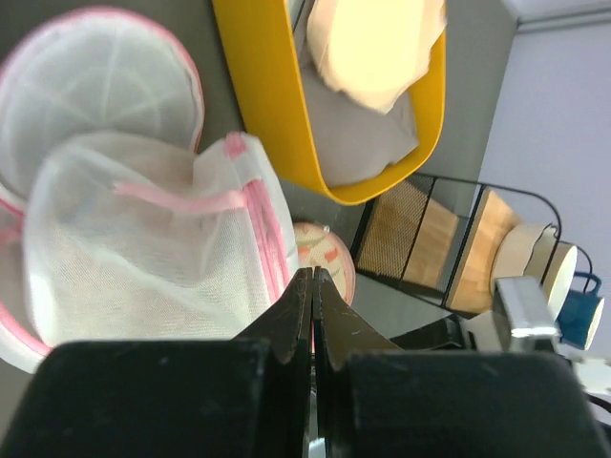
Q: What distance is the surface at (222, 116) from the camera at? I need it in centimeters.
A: ~36.5 centimeters.
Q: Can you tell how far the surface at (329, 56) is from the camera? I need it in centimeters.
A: ~30.1 centimeters.
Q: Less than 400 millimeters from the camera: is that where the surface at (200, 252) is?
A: Yes.
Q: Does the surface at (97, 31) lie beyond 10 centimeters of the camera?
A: Yes.
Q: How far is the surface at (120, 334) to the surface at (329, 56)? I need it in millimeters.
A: ~252 millimeters.
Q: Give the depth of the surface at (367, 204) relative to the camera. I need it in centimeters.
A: ~55.7 centimeters.
